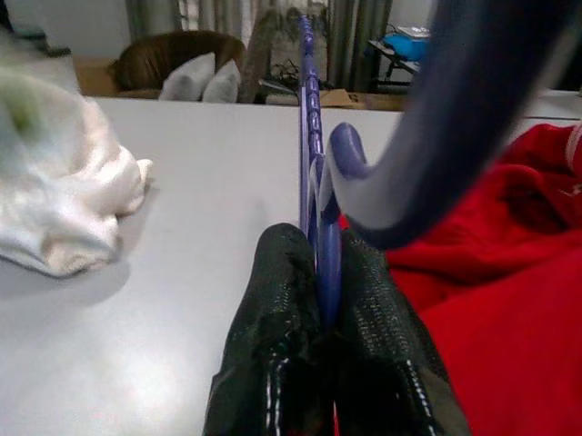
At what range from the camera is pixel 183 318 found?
0.252 meters

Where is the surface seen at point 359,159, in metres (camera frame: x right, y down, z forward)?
(0.014, -0.011, 0.074)

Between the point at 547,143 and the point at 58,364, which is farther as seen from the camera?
the point at 547,143

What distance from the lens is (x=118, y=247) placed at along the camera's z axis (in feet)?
1.043

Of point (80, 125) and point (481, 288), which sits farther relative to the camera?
point (80, 125)

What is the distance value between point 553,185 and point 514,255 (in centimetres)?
11.5

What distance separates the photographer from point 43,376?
21.2cm

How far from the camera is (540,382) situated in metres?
0.188

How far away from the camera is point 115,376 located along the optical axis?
213 millimetres

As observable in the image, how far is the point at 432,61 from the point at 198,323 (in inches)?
9.04

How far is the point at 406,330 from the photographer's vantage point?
6.2 cm

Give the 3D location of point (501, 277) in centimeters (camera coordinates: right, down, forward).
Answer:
(13.9, 4.2, 24.4)

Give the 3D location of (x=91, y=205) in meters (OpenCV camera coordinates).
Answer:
(-0.171, -0.008, 0.313)

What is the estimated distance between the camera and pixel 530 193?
12.99 inches

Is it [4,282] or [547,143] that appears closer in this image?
[4,282]

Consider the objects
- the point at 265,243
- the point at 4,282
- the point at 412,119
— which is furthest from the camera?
the point at 4,282

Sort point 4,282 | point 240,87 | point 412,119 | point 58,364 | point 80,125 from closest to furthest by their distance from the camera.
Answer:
point 412,119 → point 58,364 → point 4,282 → point 80,125 → point 240,87

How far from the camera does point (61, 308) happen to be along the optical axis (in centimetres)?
25.6

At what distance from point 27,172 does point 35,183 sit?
0.011 m

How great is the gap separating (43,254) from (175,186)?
6.55 inches

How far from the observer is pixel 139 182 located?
38.3cm

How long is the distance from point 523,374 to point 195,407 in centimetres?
17.3

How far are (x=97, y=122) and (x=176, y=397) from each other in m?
0.268
